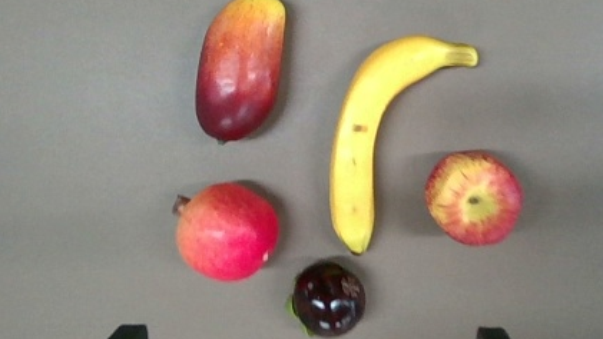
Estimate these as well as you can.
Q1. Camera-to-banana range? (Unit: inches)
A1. 17.0 inches from the camera.

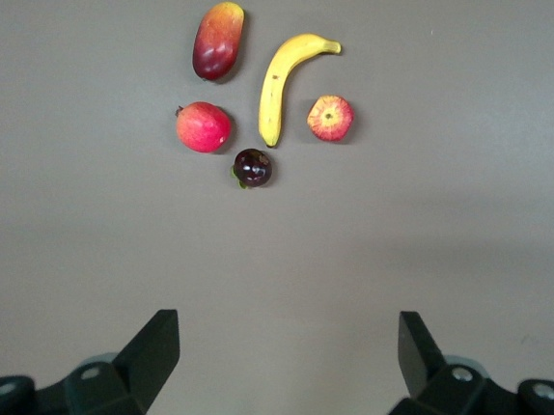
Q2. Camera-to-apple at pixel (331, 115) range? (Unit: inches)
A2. 21.3 inches from the camera.

